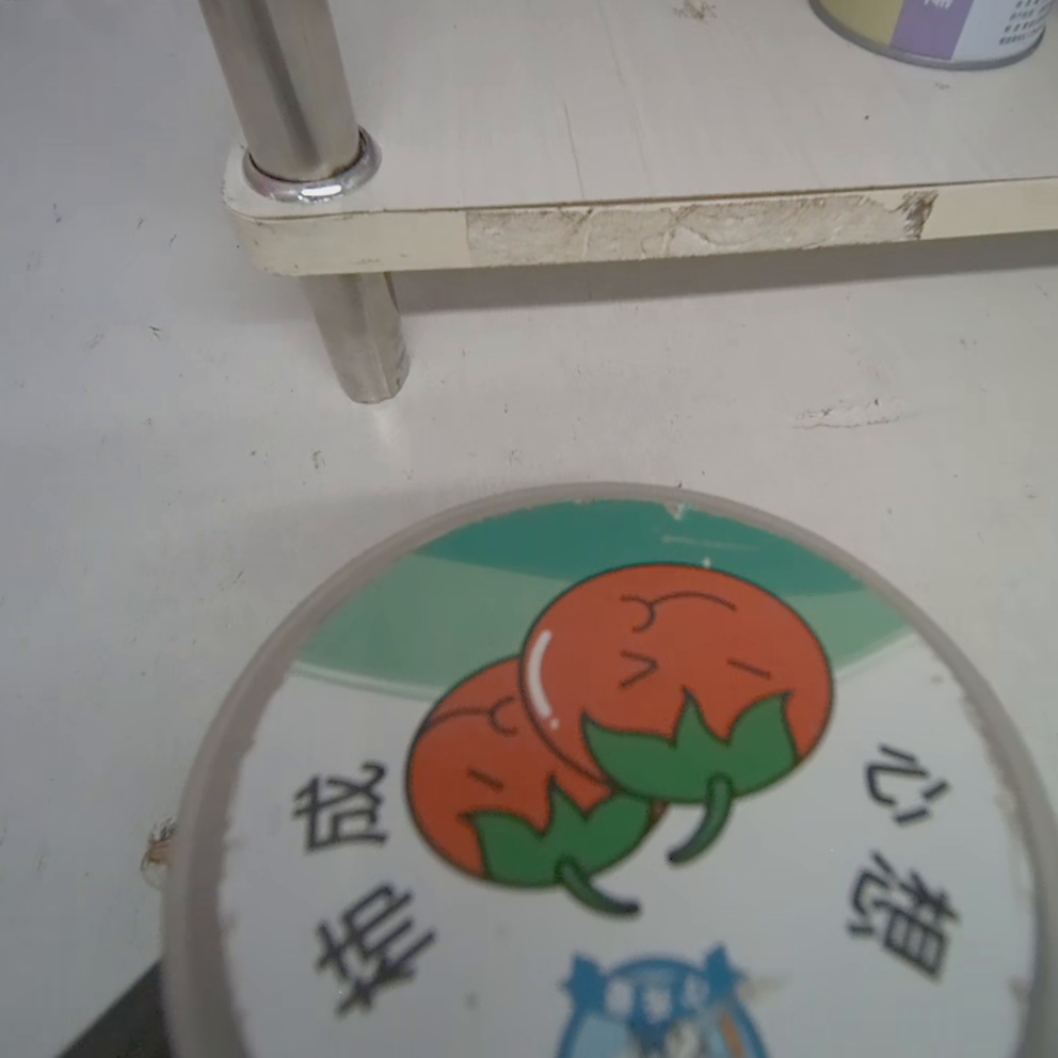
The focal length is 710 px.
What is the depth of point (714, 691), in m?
0.082
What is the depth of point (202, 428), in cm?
20.8
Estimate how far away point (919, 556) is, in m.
0.196
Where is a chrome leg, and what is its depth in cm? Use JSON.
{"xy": [353, 301], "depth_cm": 18.6}
